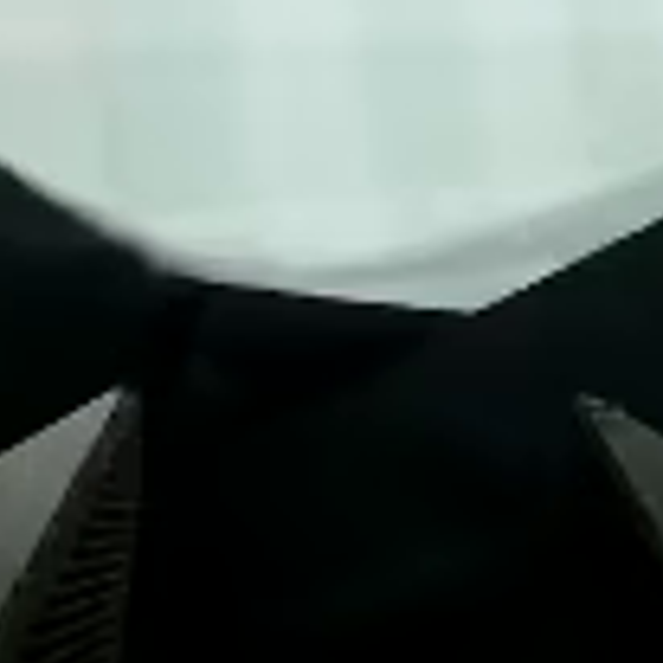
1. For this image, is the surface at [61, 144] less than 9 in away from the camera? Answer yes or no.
no
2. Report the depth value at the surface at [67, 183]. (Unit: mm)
approx. 334 mm
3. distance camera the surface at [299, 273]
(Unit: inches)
approx. 14.4 in
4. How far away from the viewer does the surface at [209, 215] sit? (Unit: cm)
approx. 35.3 cm
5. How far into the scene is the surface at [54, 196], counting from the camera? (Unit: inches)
approx. 13.1 in
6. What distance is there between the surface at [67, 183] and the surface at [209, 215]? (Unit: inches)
approx. 1.4 in
